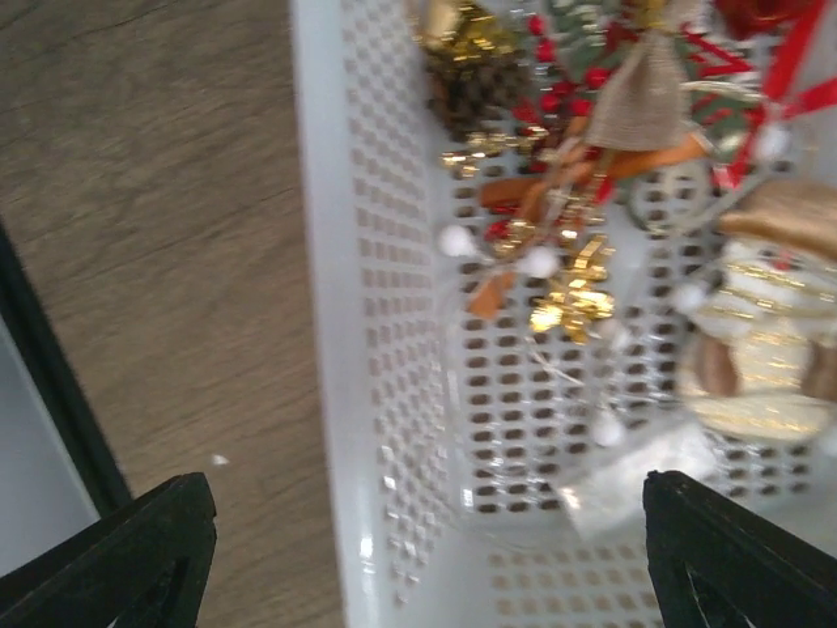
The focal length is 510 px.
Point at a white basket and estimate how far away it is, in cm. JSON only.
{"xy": [420, 559], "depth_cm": 20.3}
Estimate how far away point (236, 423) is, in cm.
27.3
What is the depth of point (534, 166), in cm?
24.9
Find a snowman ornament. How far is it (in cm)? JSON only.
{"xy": [756, 369], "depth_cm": 24.4}
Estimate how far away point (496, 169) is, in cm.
25.5
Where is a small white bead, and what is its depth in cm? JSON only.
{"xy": [458, 242], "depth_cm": 25.2}
